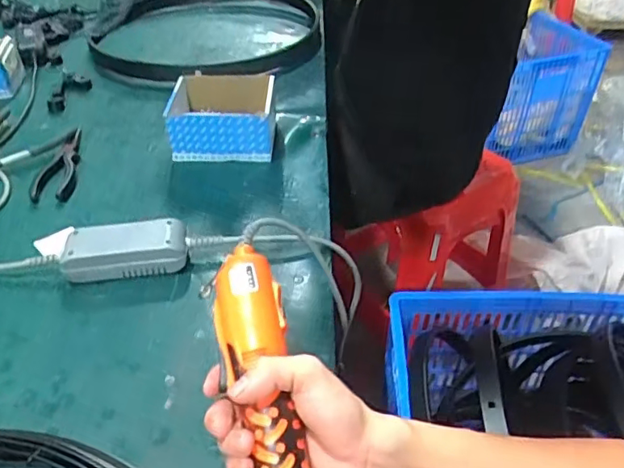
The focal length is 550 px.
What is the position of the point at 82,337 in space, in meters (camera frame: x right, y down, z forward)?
(-0.215, 0.097, 0.502)

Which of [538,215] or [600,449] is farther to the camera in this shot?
[538,215]

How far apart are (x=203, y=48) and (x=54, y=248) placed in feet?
1.999

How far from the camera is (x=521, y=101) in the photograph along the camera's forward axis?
168.2 cm

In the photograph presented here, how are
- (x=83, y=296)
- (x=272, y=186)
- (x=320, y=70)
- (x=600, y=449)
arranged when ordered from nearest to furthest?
(x=600, y=449)
(x=83, y=296)
(x=272, y=186)
(x=320, y=70)

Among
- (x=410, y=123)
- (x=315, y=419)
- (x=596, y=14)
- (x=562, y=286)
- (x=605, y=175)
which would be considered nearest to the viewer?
(x=315, y=419)

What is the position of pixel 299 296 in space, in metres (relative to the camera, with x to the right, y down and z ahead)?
(-0.013, 0.061, 0.537)

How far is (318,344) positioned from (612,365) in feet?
2.627

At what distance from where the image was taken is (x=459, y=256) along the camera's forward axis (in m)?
1.409

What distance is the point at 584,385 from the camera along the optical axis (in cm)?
108.2

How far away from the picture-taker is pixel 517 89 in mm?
1655

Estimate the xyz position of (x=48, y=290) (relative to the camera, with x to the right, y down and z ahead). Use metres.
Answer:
(-0.269, 0.057, 0.545)

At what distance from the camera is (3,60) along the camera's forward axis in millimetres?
843

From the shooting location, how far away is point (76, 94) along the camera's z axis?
85.6 cm

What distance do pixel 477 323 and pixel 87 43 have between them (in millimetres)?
873

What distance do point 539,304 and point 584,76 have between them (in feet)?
3.193

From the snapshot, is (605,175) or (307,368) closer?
(307,368)

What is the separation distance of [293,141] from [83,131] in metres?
0.294

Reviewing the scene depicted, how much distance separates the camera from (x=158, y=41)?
102.1 cm

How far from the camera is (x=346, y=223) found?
4.633 ft

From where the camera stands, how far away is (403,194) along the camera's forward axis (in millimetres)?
1313

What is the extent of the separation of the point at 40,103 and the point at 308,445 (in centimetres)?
70.9

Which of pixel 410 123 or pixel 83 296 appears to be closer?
pixel 83 296
